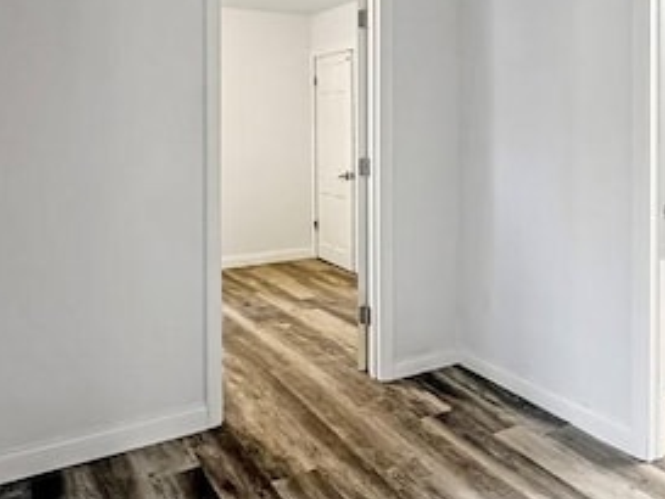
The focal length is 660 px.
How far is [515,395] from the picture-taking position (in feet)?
10.3

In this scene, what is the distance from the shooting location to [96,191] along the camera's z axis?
262 centimetres

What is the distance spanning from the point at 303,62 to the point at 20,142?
13.4 feet

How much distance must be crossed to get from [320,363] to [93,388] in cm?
125

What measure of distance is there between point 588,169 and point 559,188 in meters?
0.19

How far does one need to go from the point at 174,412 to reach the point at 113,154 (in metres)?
1.07

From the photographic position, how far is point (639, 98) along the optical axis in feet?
7.56

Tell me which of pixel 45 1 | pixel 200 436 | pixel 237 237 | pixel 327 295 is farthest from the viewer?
pixel 237 237

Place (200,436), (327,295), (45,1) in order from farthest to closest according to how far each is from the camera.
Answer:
1. (327,295)
2. (200,436)
3. (45,1)

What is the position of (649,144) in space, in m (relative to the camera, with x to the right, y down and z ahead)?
(1.20, -0.40, 2.32)

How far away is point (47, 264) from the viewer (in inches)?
102

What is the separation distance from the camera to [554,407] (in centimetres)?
292

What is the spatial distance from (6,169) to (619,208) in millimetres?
2274

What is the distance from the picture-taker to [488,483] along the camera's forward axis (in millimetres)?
2422

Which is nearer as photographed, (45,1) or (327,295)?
(45,1)

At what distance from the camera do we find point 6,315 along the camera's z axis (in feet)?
8.35

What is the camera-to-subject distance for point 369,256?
10.9 ft

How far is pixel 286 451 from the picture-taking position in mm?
2721

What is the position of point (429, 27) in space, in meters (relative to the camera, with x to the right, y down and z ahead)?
(0.51, -1.13, 3.18)

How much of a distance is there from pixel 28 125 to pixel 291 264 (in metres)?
3.87

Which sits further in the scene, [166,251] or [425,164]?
[425,164]

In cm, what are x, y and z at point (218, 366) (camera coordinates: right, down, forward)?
(-45, 46, 293)

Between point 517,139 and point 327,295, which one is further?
point 327,295
